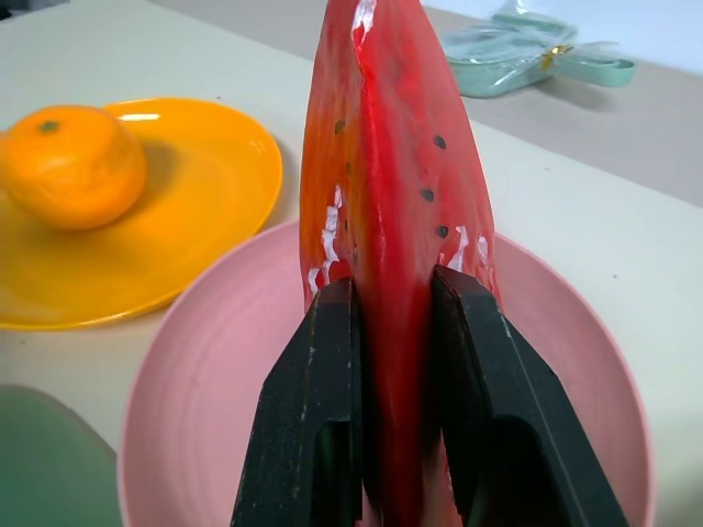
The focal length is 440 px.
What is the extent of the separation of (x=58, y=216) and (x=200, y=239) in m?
0.079

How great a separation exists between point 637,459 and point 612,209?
0.557 ft

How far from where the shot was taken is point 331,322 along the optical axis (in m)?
0.069

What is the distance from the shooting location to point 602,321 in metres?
0.191

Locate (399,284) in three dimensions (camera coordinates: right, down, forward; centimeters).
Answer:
(0.9, 0.4, 7.4)

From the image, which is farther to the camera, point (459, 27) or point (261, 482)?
point (459, 27)

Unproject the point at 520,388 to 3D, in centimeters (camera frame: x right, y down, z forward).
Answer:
(2.4, 1.8, 6.1)

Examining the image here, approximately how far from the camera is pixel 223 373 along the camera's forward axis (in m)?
0.192

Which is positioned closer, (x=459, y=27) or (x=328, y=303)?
(x=328, y=303)

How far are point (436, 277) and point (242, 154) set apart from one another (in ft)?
0.829

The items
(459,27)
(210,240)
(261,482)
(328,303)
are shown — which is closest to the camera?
(261,482)

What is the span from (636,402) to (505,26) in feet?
1.355

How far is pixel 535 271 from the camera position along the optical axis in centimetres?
21.5

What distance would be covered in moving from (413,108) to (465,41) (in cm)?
38.6

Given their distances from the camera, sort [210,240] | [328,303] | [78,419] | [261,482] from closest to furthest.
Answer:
[261,482], [328,303], [78,419], [210,240]

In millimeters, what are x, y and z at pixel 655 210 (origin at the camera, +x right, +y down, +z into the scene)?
(193, -33, 269)

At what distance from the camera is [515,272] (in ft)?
0.716

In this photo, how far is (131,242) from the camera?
0.251 metres

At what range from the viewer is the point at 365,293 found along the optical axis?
3.03 inches

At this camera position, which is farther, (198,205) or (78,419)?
(198,205)

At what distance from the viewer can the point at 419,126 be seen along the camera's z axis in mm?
91

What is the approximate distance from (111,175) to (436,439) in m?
0.247

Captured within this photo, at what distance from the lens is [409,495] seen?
70 mm
